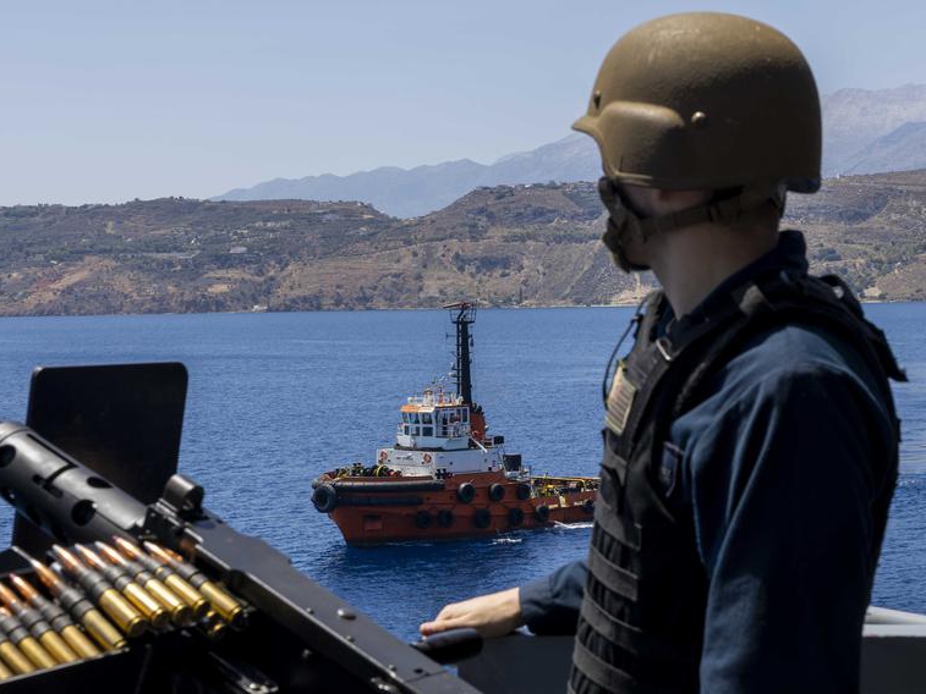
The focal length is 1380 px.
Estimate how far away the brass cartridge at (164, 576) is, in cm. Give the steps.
Opposite edges: (116, 537), (202, 615)
Physical span: about 21.1 cm
Span in pixels = sqrt((202 - 116)^2 + (615 - 537)^2) = 116 px
Depth = focal length * physical span / span in pixels = 1380 * 21.1 / 116 = 251.0 cm
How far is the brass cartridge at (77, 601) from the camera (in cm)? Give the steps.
Opposite edges: (38, 562), (115, 651)
Physical span: about 20.9 cm
Span in pixels = sqrt((115 - 38)^2 + (651 - 562)^2) = 118 px
Depth = focal length * physical span / span in pixels = 1380 * 20.9 / 118 = 244.4 cm
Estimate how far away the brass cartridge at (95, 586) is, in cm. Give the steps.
Opposite edges: (59, 547), (141, 634)
Physical span: about 21.3 cm
Span in pixels = sqrt((141 - 59)^2 + (634 - 547)^2) = 120 px
Depth = focal length * physical span / span in pixels = 1380 * 21.3 / 120 = 244.9 cm
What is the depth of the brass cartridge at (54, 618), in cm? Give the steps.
Opposite edges: (14, 573), (93, 658)
Physical span: about 21.0 cm
Span in pixels = sqrt((93 - 14)^2 + (658 - 573)^2) = 116 px
Depth = focal length * physical span / span in pixels = 1380 * 21.0 / 116 = 249.8 cm
